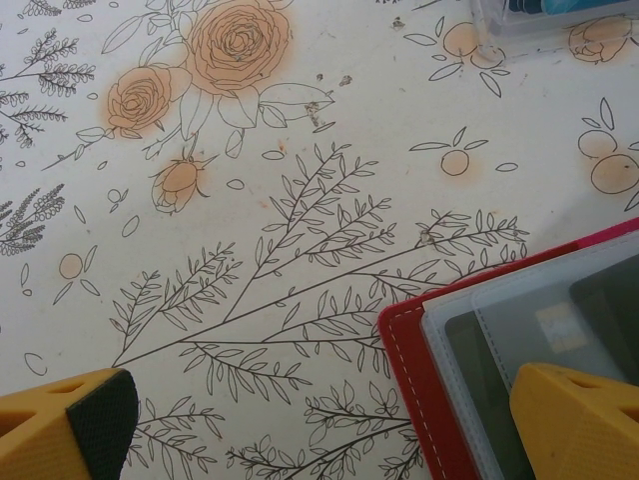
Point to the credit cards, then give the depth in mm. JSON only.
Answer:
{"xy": [604, 305], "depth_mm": 96}

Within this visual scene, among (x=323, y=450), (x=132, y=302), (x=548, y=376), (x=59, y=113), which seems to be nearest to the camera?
(x=548, y=376)

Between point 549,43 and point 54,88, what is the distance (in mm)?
179

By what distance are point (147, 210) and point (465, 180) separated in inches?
4.12

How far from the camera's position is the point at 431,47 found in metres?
0.127

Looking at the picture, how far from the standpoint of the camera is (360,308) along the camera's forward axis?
115mm

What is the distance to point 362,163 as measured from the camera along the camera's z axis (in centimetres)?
12.4

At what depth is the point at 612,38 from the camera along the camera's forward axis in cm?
11.7

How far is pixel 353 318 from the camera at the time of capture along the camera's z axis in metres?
0.115

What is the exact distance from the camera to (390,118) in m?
0.125

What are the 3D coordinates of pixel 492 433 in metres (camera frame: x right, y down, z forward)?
(0.043, 0.047, 0.094)

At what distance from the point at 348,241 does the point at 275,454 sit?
0.213 ft

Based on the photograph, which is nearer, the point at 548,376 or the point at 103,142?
the point at 548,376

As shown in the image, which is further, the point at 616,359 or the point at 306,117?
the point at 306,117

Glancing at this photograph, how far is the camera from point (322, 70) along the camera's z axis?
0.133 m

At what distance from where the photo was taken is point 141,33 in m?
0.152

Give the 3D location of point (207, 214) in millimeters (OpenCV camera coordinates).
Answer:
(-36, -9, 131)

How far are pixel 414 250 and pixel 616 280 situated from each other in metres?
0.050
